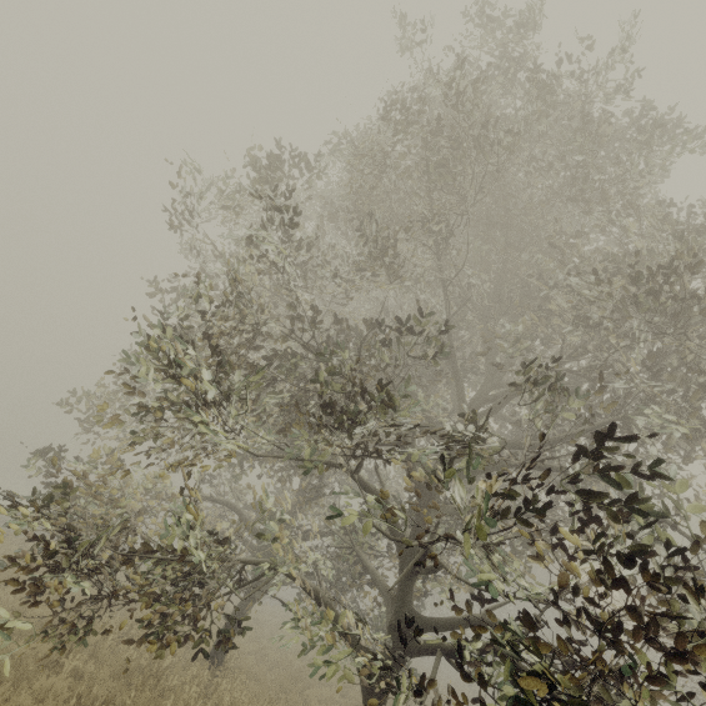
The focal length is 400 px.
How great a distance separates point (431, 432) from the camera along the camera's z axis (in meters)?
4.24

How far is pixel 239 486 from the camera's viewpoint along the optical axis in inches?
637

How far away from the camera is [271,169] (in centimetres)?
856

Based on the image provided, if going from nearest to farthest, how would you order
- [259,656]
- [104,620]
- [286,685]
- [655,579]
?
[655,579] → [104,620] → [286,685] → [259,656]

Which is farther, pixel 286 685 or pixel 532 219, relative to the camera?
pixel 286 685

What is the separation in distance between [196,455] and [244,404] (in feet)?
6.59

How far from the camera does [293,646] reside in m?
18.1

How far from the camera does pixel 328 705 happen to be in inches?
454

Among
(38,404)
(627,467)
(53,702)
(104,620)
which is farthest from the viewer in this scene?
(38,404)

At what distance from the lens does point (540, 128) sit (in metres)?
7.74

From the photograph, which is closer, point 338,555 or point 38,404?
point 338,555

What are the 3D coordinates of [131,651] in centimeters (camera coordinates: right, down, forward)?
(-472, 641, 864)

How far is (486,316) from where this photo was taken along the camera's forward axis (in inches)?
376

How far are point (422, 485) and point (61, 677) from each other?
6.53 meters

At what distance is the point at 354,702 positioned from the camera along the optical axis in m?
12.3

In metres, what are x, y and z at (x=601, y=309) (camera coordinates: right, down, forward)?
(3.62, -0.63, 5.66)

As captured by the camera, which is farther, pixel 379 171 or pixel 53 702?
pixel 379 171

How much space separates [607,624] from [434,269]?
28.5 feet

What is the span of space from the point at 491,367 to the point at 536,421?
464 cm

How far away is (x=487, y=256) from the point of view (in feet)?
32.1

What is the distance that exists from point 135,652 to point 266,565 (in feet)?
15.5

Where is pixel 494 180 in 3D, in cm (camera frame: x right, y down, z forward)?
(308, -373, 862)
